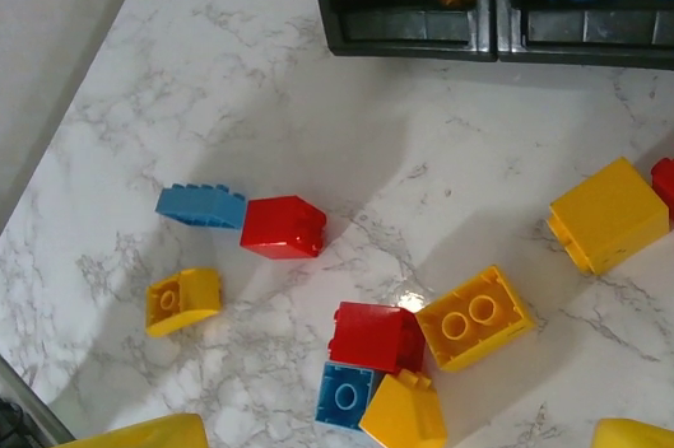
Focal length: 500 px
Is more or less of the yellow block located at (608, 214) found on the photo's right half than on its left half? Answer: more
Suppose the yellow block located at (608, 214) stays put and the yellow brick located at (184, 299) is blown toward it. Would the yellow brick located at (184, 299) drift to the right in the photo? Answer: yes
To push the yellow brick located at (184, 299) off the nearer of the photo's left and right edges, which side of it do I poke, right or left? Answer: right
